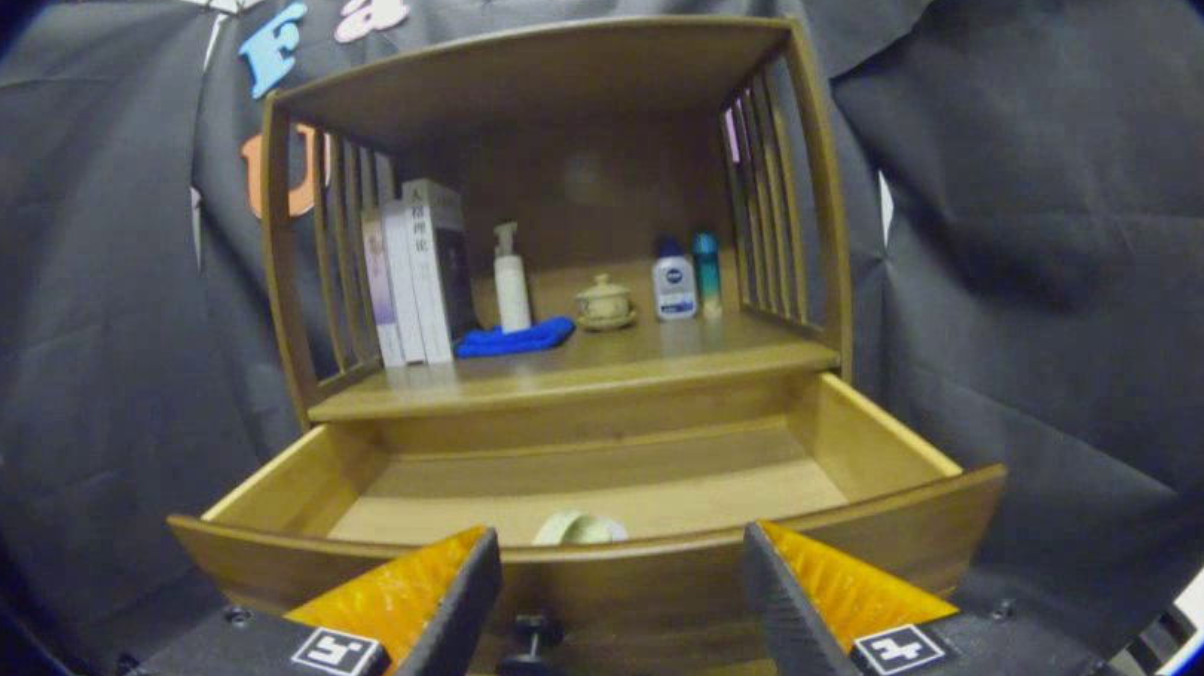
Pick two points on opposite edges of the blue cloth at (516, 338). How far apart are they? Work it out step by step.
Physical size ≈ 16.0 cm
Opposite edges: (457, 348), (573, 329)
Size in pixels = √((573 − 457)² + (348 − 329)²) = 118 px
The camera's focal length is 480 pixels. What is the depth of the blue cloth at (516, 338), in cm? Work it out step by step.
Depth = focal length × physical size ÷ size in pixels = 480 × 16.0 ÷ 118 = 65.1 cm
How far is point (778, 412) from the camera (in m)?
0.505
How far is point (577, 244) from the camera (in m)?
0.723
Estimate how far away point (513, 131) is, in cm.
66.6
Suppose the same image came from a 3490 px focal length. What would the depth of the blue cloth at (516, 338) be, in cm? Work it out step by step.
Depth = focal length × physical size ÷ size in pixels = 3490 × 16.0 ÷ 118 = 473.2 cm
